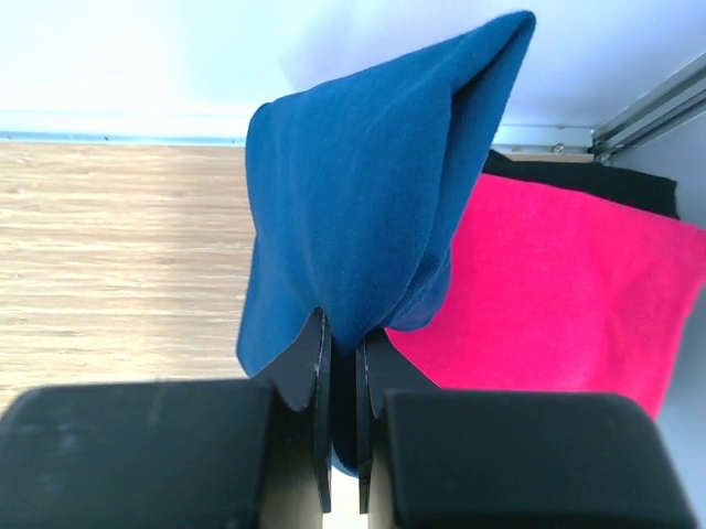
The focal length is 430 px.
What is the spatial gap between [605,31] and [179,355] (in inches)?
17.64

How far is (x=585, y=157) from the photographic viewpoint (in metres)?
0.462

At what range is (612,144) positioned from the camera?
1.485 feet

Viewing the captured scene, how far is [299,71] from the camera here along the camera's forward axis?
0.362m

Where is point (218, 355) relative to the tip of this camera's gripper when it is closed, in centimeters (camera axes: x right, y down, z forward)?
(-13.0, 7.1, 27.1)

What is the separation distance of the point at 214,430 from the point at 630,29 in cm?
38.4

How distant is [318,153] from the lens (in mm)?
141

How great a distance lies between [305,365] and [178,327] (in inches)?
14.65

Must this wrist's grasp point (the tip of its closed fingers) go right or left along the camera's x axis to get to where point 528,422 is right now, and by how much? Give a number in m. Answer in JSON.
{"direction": "right", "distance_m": 0.016}

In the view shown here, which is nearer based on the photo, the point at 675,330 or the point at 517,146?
the point at 675,330

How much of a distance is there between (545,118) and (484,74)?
38.9 centimetres

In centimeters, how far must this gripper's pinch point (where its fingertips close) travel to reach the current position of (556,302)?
22.1

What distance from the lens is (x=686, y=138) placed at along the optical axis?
0.380 metres

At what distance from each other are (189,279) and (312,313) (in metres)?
0.333

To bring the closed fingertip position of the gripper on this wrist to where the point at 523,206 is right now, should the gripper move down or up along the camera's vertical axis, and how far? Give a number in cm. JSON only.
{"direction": "up", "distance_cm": 6.1}

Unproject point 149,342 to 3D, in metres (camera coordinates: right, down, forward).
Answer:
(-0.201, 0.077, 0.420)

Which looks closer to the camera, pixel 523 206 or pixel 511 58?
pixel 511 58

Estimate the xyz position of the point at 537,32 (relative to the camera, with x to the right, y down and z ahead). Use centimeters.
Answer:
(13.2, -16.8, 30.9)

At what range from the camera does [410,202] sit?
0.111 meters

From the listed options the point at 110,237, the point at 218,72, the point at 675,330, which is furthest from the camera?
the point at 110,237

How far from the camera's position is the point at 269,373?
0.280ft

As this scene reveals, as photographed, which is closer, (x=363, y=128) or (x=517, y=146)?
(x=363, y=128)

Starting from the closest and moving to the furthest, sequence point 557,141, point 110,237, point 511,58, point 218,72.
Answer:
point 511,58
point 218,72
point 110,237
point 557,141

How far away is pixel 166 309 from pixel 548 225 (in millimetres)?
353

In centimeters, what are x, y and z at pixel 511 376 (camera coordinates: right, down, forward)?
(11.2, 8.1, 30.9)

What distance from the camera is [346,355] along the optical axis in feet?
0.349

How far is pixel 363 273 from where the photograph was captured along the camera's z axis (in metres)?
0.111
